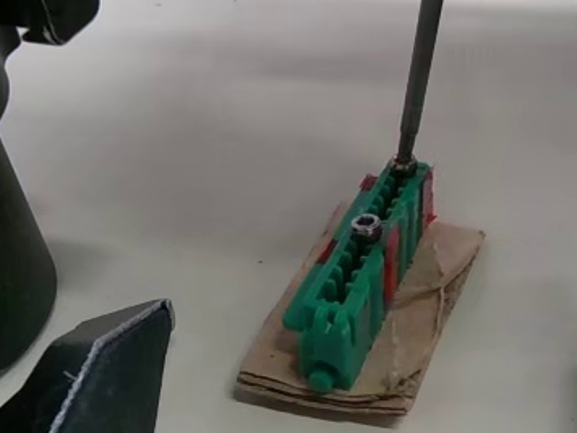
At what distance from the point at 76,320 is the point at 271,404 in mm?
39

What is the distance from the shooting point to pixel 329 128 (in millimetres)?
152

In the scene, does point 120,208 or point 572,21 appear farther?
point 572,21

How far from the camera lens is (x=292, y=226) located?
0.418 ft

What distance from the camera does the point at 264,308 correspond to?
11.2 centimetres

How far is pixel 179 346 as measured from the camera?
0.350 ft

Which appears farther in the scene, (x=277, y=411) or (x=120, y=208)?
(x=120, y=208)

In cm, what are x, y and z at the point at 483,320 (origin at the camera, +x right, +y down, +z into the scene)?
(3.3, 1.8, 10.7)

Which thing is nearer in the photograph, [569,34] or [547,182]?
[547,182]

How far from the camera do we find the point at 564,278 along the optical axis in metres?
0.113

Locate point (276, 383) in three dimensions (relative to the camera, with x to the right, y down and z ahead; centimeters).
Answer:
(-0.2, 2.6, 9.8)

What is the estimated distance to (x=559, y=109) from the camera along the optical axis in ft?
0.512

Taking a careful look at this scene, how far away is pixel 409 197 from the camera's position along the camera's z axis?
108 mm

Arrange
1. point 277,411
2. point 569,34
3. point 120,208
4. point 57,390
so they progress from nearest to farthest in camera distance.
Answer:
point 57,390 < point 277,411 < point 120,208 < point 569,34

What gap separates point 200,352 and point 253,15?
12.2cm

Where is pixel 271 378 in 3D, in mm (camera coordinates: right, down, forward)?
(-3, 25, 98)

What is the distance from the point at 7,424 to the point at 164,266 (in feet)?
0.187

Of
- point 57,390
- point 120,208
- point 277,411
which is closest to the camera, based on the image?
point 57,390

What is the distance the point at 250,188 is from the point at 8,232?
0.049 m

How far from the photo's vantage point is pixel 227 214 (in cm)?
13.0

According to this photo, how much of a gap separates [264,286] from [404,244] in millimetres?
26

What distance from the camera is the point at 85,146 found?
14.8 cm
